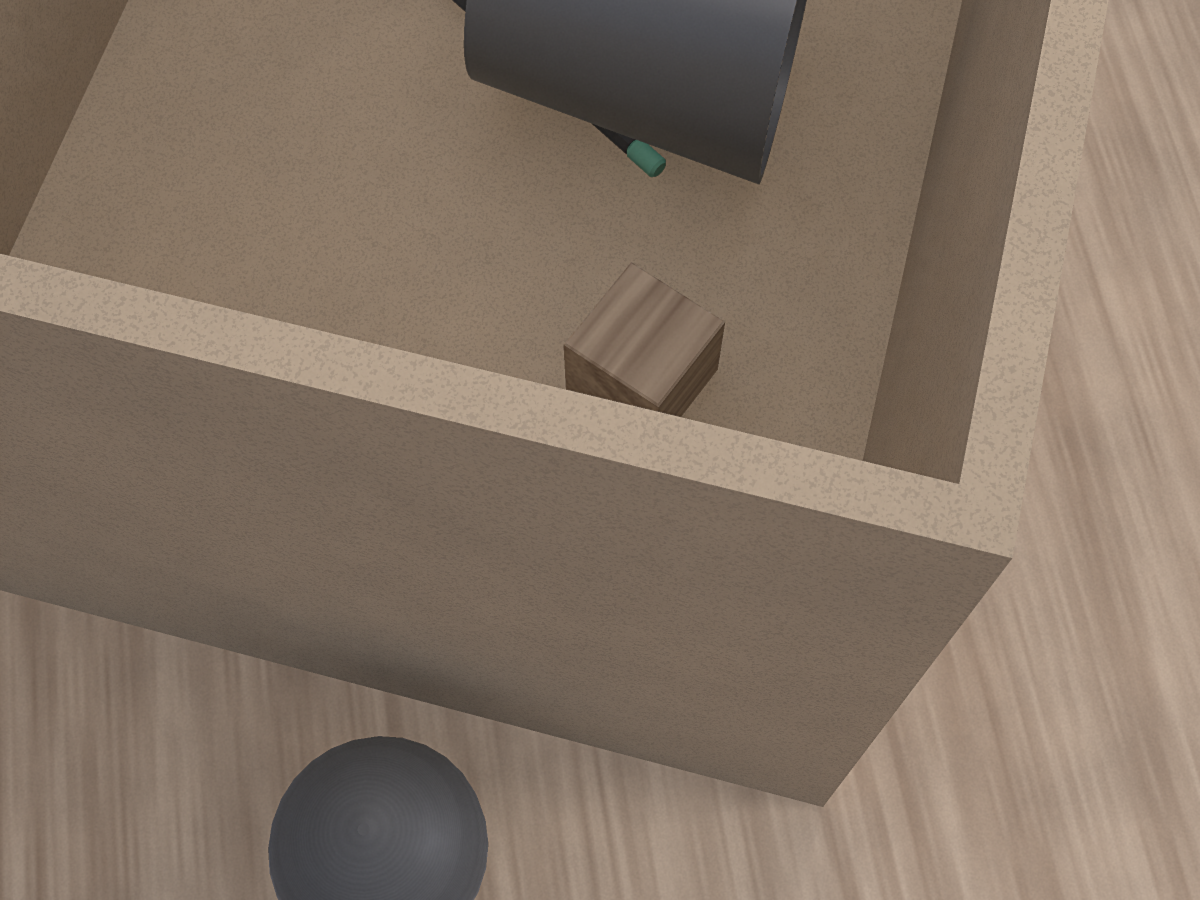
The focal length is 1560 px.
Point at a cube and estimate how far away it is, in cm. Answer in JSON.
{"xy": [644, 346], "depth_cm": 45.2}
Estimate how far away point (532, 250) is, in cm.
50.3
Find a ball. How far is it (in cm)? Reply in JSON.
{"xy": [378, 827], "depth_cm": 38.1}
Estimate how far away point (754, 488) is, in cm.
23.9
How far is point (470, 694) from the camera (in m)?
0.42
